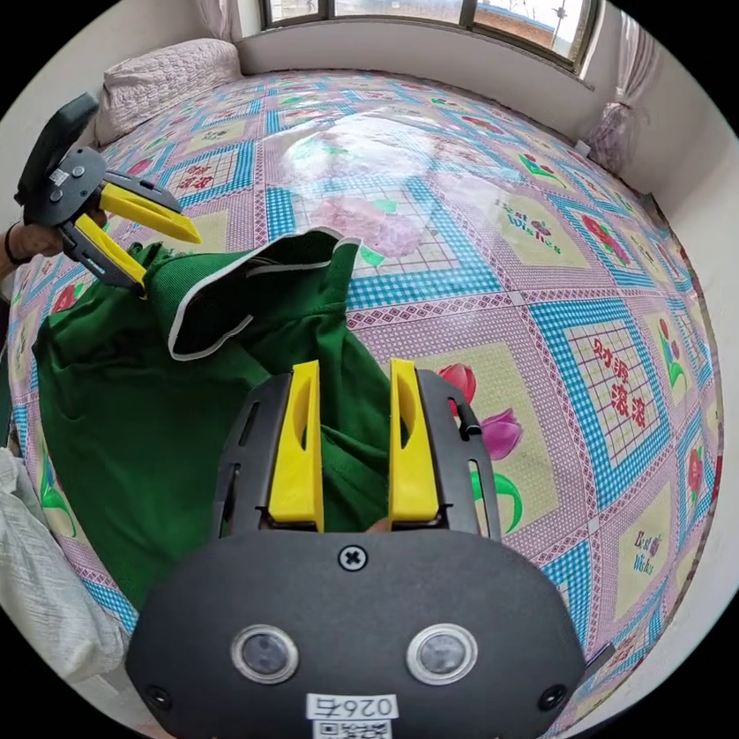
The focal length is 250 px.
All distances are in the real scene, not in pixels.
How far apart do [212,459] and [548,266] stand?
535 mm

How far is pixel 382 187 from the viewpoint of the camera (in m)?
0.362

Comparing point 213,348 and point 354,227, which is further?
point 354,227

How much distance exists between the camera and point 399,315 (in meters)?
0.274

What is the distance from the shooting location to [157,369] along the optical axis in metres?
0.209

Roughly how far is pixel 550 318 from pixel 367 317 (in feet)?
0.846

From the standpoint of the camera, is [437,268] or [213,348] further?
[437,268]

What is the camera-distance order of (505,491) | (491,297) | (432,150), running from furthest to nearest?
(432,150) → (491,297) → (505,491)

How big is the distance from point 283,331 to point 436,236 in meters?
0.256

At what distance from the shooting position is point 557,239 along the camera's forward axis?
0.361m

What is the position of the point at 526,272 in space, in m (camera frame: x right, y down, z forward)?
(0.240, -0.145, 0.316)

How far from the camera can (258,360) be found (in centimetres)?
24.0

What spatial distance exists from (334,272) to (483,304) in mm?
186

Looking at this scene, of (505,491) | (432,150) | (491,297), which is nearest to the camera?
(505,491)

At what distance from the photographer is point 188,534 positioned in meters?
0.172

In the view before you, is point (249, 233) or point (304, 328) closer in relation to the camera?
point (304, 328)

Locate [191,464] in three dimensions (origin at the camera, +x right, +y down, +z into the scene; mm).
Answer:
(-177, 95, 198)

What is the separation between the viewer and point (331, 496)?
0.631 ft

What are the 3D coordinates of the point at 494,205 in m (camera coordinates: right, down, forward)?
(0.238, -0.306, 0.373)

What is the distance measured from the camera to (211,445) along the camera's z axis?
0.674 feet

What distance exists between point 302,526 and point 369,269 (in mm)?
290

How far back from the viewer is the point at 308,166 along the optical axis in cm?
38.3

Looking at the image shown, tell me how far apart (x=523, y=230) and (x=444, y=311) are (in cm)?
27.3
